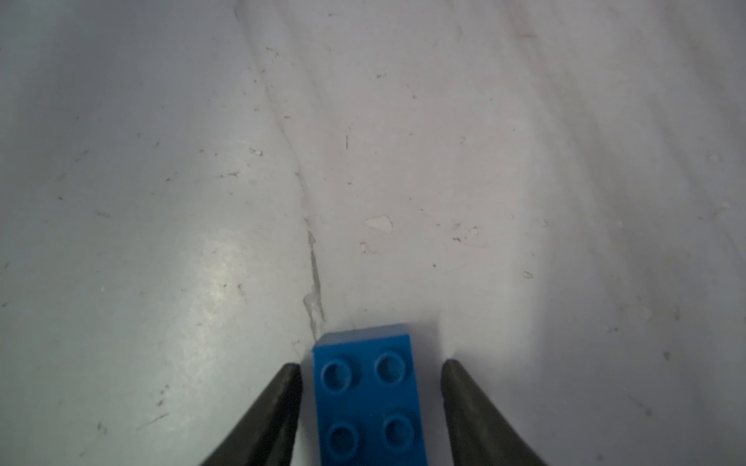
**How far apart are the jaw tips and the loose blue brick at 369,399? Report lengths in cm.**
1.3

